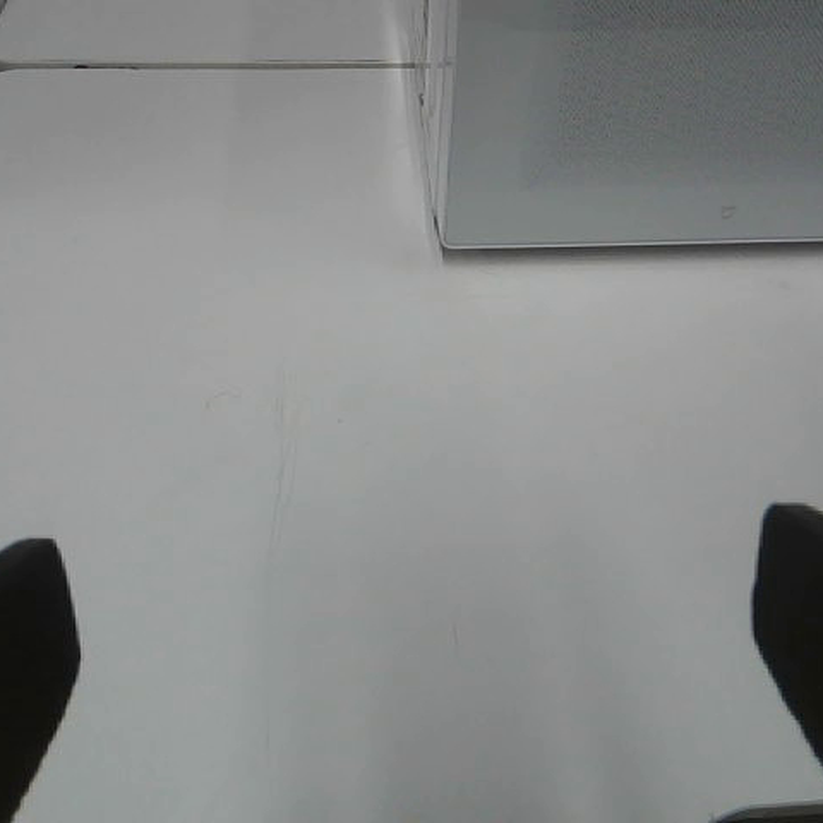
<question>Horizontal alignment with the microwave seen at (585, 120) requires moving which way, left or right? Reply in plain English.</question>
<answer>Horizontally, the microwave seen at (585, 120) is offset from the gripper to the right.</answer>
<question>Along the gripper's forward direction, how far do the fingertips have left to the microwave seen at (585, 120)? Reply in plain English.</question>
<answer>The approach depth from the fingertips to the microwave seen at (585, 120) is about 393 mm.</answer>
